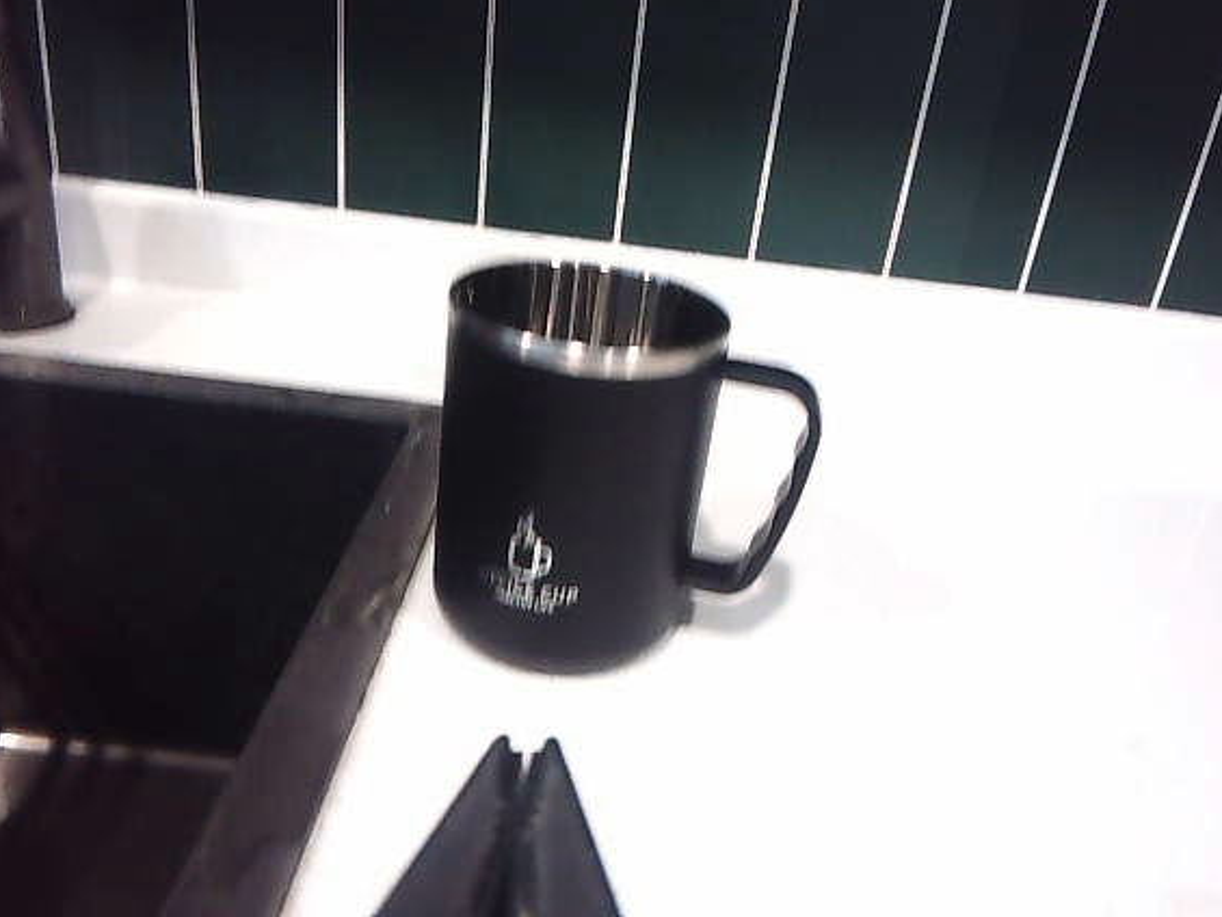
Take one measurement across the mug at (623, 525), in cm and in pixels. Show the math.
True size: about 12.3 cm
Edges: (615, 662), (640, 276)
Size in the image = sqrt((640 - 615)^2 + (662 - 276)^2) = 387 px
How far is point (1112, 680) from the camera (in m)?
0.33
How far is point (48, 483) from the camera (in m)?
0.44
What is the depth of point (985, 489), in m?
0.45
